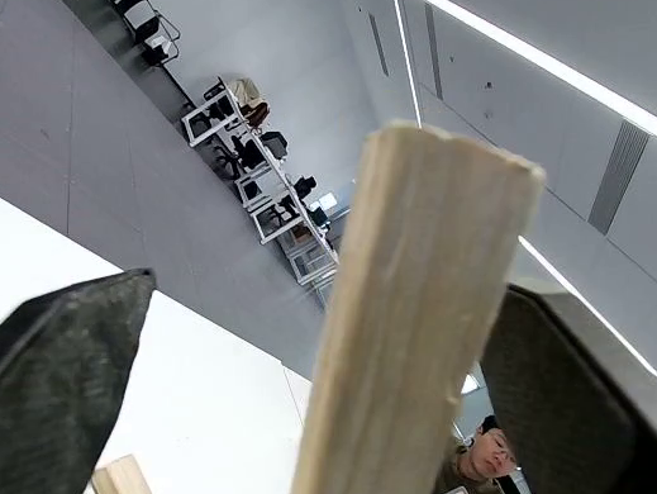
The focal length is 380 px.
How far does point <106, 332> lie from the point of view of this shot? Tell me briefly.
I'd estimate 0.074 m.
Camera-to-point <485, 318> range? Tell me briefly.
Somewhere near 0.060 m.
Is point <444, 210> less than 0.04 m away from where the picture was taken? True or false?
false
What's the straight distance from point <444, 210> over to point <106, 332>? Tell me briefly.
Estimated: 0.068 m.
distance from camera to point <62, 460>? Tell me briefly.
Approximately 0.063 m.
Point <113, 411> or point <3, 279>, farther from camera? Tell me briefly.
Point <3, 279> is the more distant one.
